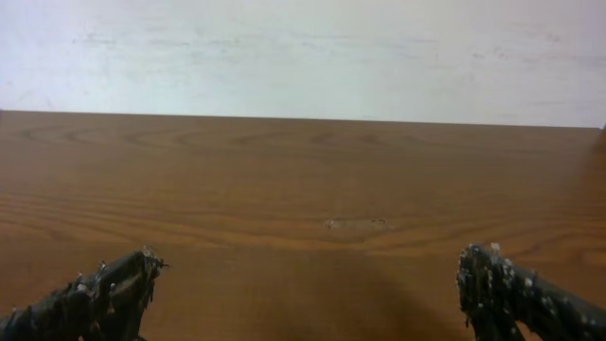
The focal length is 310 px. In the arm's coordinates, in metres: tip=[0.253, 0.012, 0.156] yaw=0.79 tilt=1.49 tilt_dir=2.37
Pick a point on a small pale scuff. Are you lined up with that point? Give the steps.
Small pale scuff: pixel (355, 224)
Spot straight below the gripper: below the picture
Gap right in the picture ≈ 0.060 m
Gap up in the picture ≈ 0.217 m
Picture right, in the arm's axes = (cos(yaw), sin(yaw)) = (cos(0.79), sin(0.79)) = (0.704, 0.710)
Picture up, in the arm's axes = (-sin(yaw), cos(yaw)) = (-0.710, 0.704)
Move = gap right * picture right + gap up * picture up = 0.060 * (0.704, 0.710) + 0.217 * (-0.710, 0.704) = (-0.112, 0.195) m
Target = tip + move = (0.253, 0.012) + (-0.112, 0.195) = (0.141, 0.207) m
Distance to move = sqrt((-0.112)^2 + 0.195^2) = 0.225 m
Lined up (within 0.02 m)? 0.225 >= 0.02, so no
